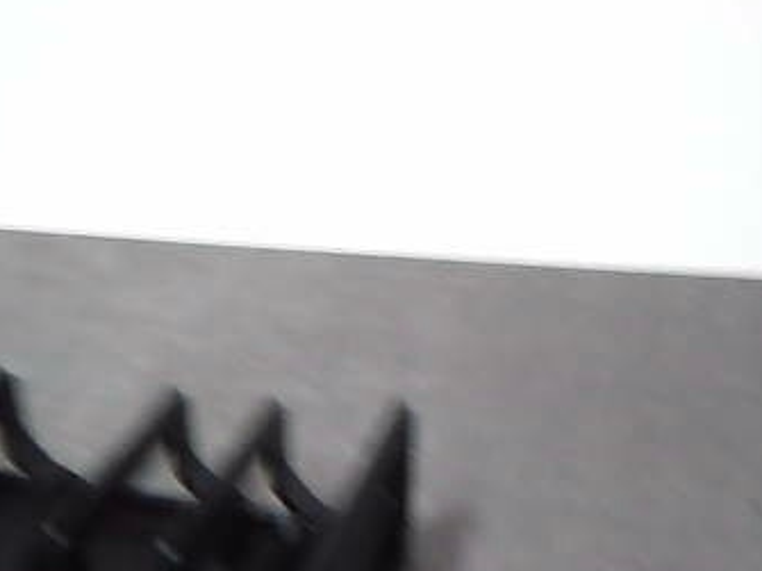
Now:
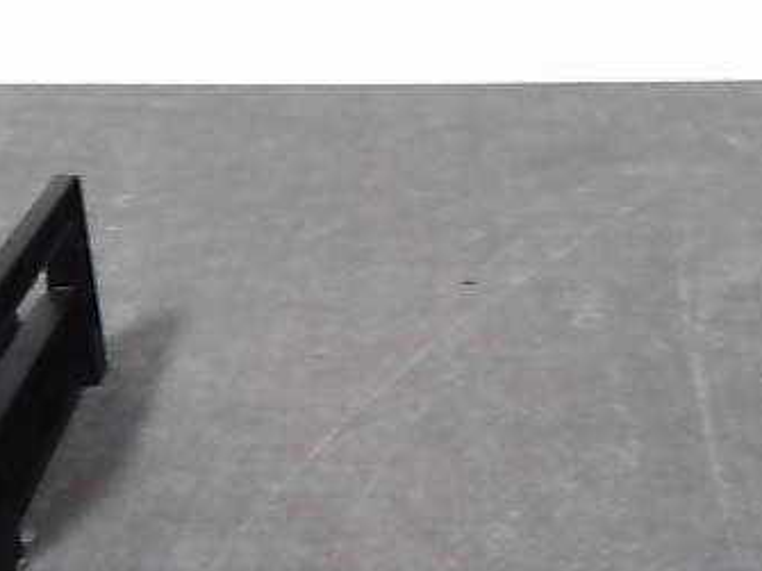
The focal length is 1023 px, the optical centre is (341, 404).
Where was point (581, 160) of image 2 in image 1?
out of view
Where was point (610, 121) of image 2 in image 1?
out of view
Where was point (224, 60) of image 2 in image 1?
[519, 242]
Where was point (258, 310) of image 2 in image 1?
[548, 516]
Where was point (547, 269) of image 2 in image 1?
out of view
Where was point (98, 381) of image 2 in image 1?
out of view
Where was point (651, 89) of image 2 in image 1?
out of view
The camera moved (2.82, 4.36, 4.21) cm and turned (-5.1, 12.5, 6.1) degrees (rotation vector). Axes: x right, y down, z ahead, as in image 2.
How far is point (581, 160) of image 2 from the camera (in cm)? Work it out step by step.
Same point in image 1: out of view, so can't triangulate
Depth ≈ 57.2 cm
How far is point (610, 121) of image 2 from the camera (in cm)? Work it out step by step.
Same point in image 1: out of view, so can't triangulate
Depth ≈ 62.4 cm
